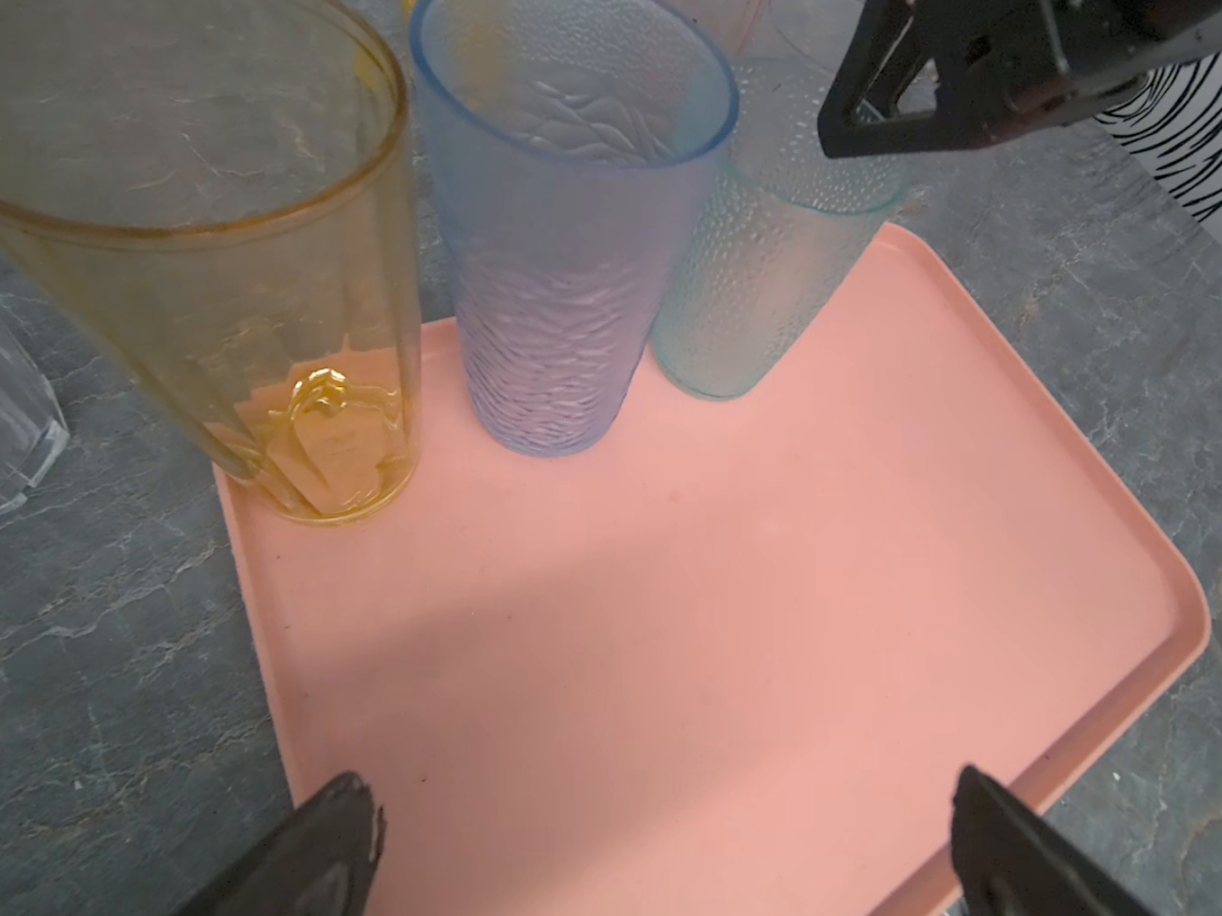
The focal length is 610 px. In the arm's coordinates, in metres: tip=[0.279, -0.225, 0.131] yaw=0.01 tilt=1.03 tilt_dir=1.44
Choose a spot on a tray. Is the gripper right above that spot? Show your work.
Tray: at (661, 664)
Going straight down, the gripper lands at: (569, 827)
Error right in the image ≈ 0.031 m
Error up in the image ≈ 0.050 m
Image right, in the arm's axes = (cos(yaw), sin(yaw)) = (cos(0.01), sin(0.01)) = (1.000, 0.010)
Image up, in the arm's axes = (-sin(yaw), cos(yaw)) = (-0.010, 1.000)
Move = error right · image right + error up · image up = 0.031 · (1.000, 0.010) + 0.050 · (-0.010, 1.000) = (0.030, 0.050) m
Goal = tip + move = (0.279, -0.225) + (0.030, 0.050) = (0.309, -0.175) m
Length of the move = √(0.030² + 0.050²) = 0.058 m
Lined up (within 0.02 m)? 0.058 ≥ 0.02, so no
